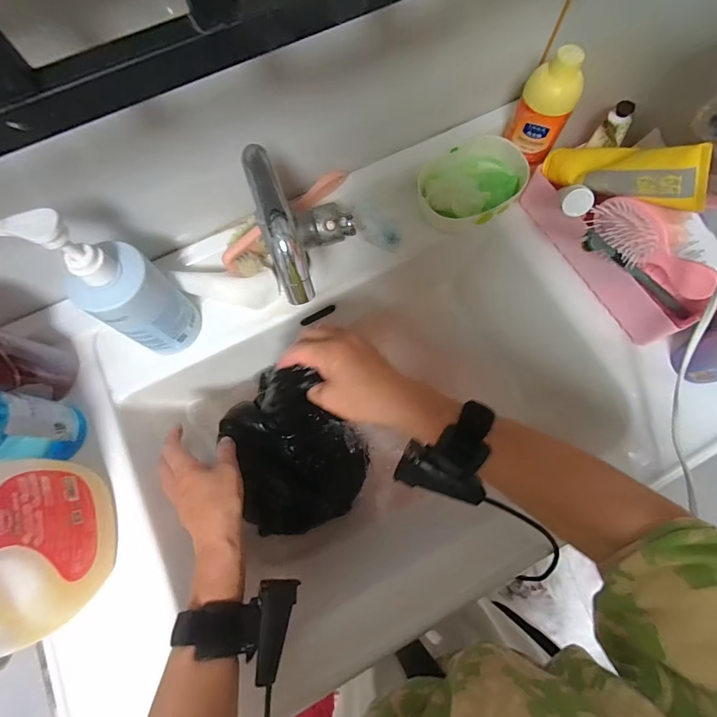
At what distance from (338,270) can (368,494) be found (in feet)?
1.002

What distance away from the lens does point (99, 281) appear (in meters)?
0.334

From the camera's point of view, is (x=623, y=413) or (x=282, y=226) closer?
(x=282, y=226)

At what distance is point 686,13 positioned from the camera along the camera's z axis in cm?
34.1

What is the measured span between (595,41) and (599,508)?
1.729ft

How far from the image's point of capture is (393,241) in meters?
0.475

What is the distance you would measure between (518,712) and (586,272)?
431mm

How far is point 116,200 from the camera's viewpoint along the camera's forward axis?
375 millimetres

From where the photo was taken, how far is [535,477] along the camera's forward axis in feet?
0.898

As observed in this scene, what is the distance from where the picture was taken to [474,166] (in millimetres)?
511

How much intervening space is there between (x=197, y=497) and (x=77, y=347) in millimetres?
256

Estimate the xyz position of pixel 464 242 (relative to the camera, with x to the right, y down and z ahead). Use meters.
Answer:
(0.150, -0.164, 0.526)

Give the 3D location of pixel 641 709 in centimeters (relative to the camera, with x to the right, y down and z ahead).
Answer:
(15.8, 19.6, 20.8)

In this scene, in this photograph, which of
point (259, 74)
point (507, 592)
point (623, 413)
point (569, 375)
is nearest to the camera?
point (259, 74)

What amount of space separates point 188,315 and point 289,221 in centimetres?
21.5

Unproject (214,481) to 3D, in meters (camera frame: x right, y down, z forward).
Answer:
(-0.137, 0.117, 0.354)

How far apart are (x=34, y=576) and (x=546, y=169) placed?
643mm

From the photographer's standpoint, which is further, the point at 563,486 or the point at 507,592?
the point at 507,592

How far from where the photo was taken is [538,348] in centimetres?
49.8

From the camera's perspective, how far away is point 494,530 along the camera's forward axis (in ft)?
1.305

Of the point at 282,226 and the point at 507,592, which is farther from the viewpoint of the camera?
the point at 507,592

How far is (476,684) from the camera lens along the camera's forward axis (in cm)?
25.6

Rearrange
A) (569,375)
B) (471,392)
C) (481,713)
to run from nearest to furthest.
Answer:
1. (481,713)
2. (569,375)
3. (471,392)
